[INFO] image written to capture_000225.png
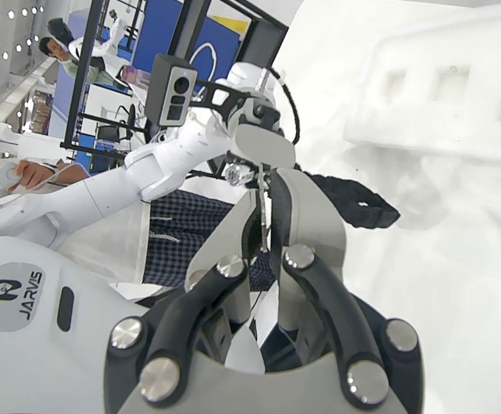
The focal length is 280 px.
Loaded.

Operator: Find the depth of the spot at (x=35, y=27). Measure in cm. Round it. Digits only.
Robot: 504
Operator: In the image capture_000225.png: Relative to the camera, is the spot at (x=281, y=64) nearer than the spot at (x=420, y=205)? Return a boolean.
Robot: False
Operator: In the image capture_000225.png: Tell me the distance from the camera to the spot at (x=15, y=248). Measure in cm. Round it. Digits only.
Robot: 41
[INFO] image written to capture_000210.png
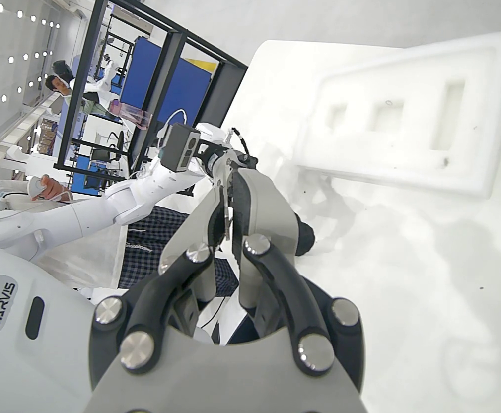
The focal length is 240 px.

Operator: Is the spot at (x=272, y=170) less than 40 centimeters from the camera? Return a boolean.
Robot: False
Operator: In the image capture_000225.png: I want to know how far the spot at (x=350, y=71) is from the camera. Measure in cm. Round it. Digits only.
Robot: 55
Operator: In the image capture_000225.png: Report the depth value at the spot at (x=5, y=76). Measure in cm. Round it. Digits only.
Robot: 507
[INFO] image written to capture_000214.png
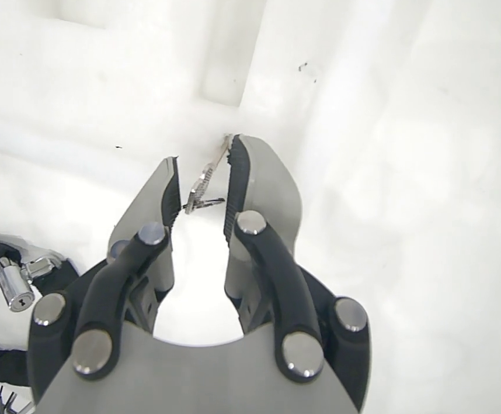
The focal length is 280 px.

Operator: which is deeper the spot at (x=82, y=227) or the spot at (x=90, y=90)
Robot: spot at (x=82, y=227)
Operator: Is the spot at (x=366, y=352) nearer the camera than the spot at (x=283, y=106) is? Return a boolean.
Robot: True
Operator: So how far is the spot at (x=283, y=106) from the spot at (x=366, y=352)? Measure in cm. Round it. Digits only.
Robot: 10
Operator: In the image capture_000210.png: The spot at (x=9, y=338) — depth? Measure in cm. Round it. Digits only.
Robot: 28
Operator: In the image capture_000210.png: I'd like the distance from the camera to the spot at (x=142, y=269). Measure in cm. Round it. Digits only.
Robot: 86
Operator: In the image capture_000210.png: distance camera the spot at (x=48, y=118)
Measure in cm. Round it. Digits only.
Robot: 461
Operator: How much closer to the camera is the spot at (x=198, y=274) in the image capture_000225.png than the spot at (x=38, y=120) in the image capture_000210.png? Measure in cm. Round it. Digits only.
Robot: 443
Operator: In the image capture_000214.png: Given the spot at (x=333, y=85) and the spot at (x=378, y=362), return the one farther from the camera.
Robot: spot at (x=378, y=362)
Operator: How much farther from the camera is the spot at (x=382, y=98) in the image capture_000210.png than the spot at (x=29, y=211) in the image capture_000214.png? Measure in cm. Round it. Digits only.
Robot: 17
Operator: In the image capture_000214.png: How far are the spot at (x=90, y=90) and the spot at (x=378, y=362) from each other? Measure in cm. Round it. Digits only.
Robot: 28
